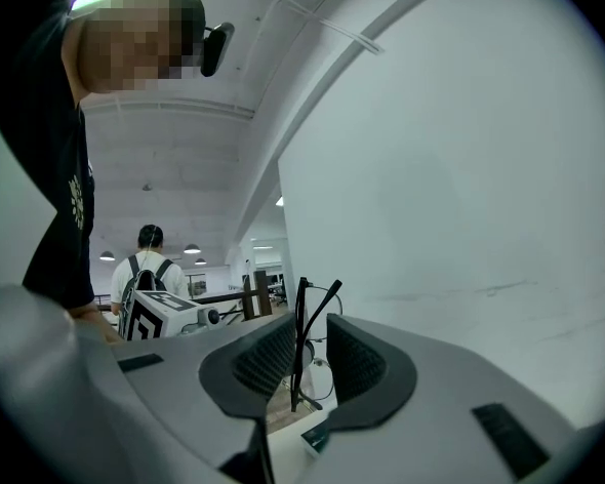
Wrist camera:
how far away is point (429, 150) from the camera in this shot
~32.6 centimetres

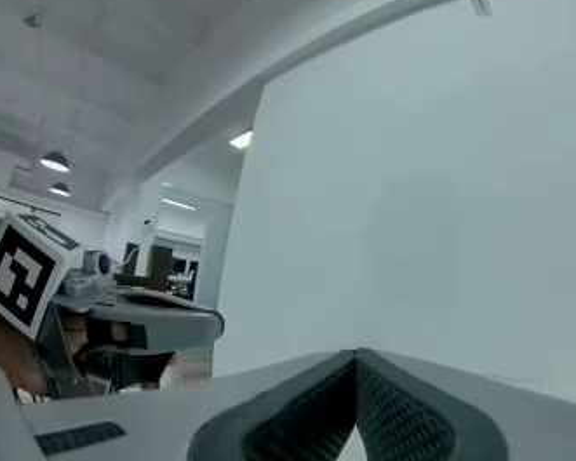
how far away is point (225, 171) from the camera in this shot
~477.0 centimetres

